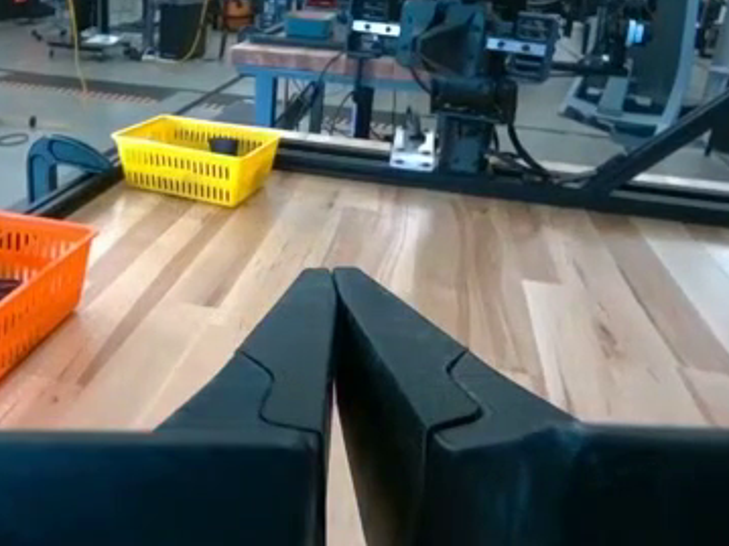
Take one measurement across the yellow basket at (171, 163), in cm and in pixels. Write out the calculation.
Real size ≈ 15.8 cm
Edge pixels: (118, 148), (269, 171)
Size in the image = √((269 − 118)² + (171 − 148)²) = 153 px
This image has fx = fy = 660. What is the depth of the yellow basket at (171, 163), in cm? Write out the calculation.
Depth = focal length × real size ÷ size in the image = 660 × 15.8 ÷ 153 = 68.2 cm
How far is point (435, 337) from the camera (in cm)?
7.8
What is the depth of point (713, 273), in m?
0.58
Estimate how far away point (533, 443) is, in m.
0.04
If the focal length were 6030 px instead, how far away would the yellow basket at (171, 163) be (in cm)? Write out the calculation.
Depth = focal length × real size ÷ size in the image = 6030 × 15.8 ÷ 153 = 622.7 cm
